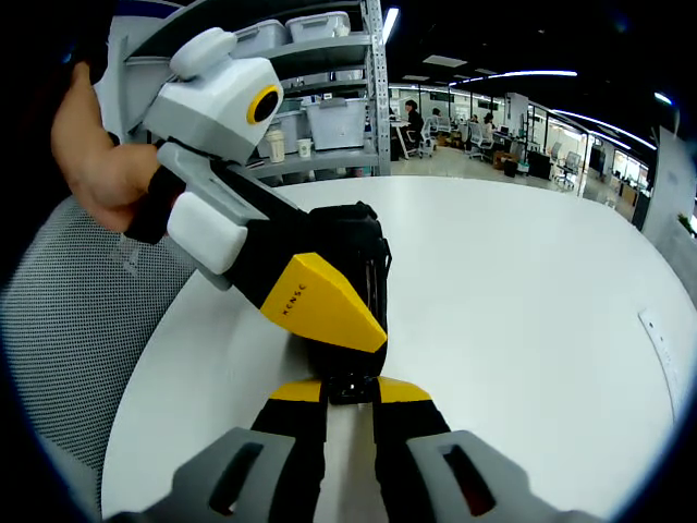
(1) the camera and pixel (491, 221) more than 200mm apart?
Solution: yes
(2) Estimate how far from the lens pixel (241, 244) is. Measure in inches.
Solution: 2.9in
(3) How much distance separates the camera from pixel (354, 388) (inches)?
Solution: 4.3in
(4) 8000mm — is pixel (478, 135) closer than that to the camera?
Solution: yes
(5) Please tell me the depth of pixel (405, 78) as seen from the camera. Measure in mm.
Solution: 4347mm
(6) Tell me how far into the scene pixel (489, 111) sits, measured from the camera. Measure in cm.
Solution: 415.1cm
